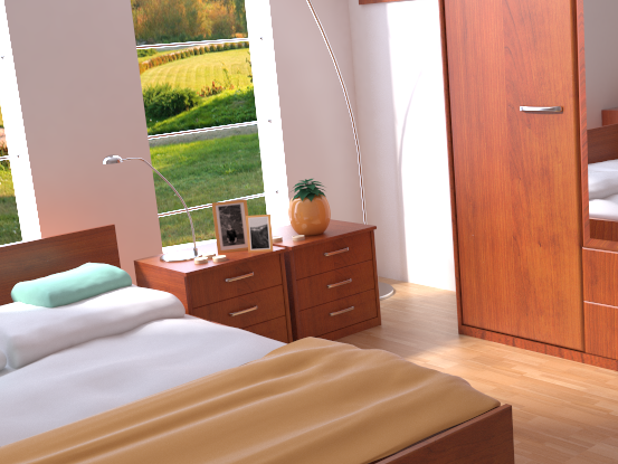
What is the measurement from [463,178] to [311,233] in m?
0.65

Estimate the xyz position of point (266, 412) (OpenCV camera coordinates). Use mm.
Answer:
(-101, 432, 2387)

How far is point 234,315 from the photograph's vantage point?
145 inches

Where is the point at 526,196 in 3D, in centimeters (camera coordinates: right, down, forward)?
(78, -13, 352)

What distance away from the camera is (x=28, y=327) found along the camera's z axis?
10.4ft

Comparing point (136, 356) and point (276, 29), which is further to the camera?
point (276, 29)

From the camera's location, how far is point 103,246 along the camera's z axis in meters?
3.85

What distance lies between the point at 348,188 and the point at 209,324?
1797mm

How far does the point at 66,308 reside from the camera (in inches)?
131

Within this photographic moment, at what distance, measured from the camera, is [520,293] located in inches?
143

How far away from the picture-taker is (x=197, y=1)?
6243 millimetres

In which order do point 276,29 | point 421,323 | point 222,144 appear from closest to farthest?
point 421,323
point 276,29
point 222,144

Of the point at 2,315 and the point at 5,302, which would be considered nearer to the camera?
the point at 2,315

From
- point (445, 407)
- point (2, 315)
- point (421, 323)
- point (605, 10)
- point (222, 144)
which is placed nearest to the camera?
point (445, 407)

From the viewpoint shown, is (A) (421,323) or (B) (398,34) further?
(B) (398,34)

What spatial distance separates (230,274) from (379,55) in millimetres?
1537

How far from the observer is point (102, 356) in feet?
10.2

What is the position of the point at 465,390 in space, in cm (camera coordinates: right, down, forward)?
(39, 39, 243)

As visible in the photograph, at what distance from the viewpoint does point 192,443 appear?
2257 millimetres

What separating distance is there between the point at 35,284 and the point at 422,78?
1.98 metres

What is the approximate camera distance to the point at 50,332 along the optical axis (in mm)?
3146

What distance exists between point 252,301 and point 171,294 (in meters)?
0.41

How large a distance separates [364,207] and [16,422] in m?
2.44
